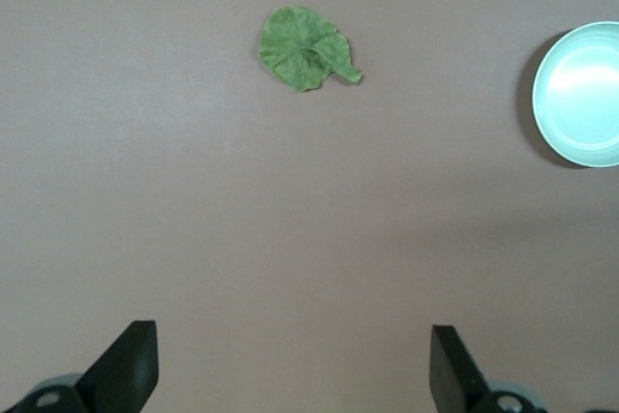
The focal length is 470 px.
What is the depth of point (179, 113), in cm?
65.4
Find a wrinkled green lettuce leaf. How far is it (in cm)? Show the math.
Pixel: (302, 47)
Edge pixels: (283, 80), (335, 29)
Apparent size = sqrt((335 - 283)**2 + (80 - 29)**2) = 73 px
Real size ~ 10.0 cm
Depth = focal length * real size / apparent size = 470 * 10.0 / 73 = 64.4 cm
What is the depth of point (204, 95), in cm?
65.2
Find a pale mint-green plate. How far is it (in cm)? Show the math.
Pixel: (604, 83)
Edge pixels: (603, 22), (603, 166)
Apparent size = 166 - 22 = 144 px
Real size ~ 19.8 cm
Depth = focal length * real size / apparent size = 470 * 19.8 / 144 = 64.6 cm
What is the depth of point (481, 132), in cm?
66.4
